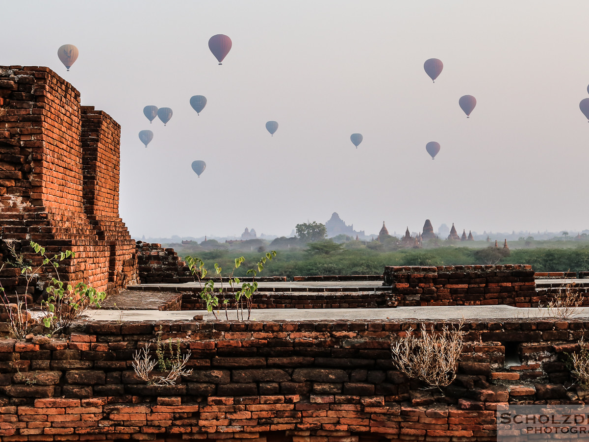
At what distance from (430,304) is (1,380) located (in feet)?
17.8

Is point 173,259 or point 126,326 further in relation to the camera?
point 173,259

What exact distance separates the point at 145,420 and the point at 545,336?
3283 mm

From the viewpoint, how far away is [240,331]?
14.0ft

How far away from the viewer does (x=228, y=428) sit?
13.6 ft

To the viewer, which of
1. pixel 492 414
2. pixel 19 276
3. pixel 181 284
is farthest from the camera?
pixel 181 284

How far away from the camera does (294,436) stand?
422cm

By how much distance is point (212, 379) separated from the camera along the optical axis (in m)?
4.18

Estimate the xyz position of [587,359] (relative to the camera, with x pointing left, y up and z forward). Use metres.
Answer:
(-2.33, -1.10, 4.14)

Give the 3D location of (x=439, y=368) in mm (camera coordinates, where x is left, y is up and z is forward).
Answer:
(-1143, -1159, 4119)

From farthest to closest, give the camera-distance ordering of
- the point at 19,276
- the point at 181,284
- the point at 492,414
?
the point at 181,284
the point at 19,276
the point at 492,414

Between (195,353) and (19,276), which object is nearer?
(195,353)

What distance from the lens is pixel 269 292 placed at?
809 cm

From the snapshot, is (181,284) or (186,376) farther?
(181,284)

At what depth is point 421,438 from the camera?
4079 millimetres

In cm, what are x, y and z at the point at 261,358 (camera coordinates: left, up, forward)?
(26, -110, 422)

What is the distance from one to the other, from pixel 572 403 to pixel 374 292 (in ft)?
13.3

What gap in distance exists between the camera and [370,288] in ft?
27.8

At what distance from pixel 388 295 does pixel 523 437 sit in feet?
11.9

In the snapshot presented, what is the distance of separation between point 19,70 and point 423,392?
5147 millimetres

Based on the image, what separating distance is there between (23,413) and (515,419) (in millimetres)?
3835

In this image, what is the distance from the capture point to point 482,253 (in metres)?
53.7

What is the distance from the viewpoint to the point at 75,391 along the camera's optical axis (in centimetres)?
418
